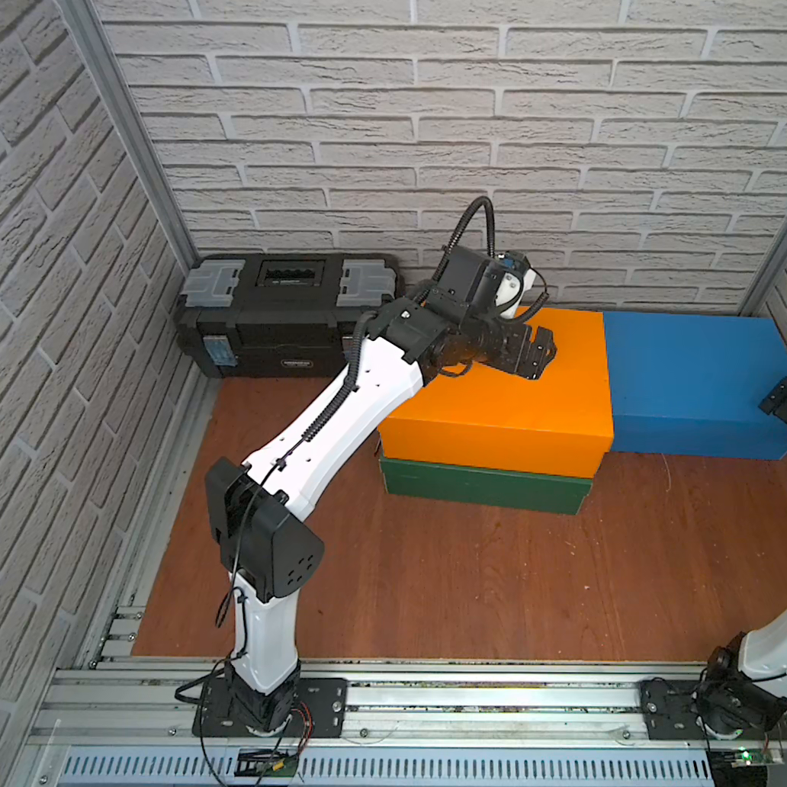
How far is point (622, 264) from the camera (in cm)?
116.5
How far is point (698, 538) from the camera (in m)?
0.921
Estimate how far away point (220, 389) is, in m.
1.116
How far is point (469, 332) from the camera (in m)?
0.625
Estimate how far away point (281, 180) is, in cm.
101.7
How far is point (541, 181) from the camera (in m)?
1.018
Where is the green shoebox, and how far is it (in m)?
(411, 478), 0.896 m
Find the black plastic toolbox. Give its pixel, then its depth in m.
(236, 315), 0.990 m
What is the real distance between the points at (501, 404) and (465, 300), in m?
0.243
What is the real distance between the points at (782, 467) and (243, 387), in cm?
103.9
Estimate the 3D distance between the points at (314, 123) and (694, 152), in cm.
66.2
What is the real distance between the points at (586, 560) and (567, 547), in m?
0.036
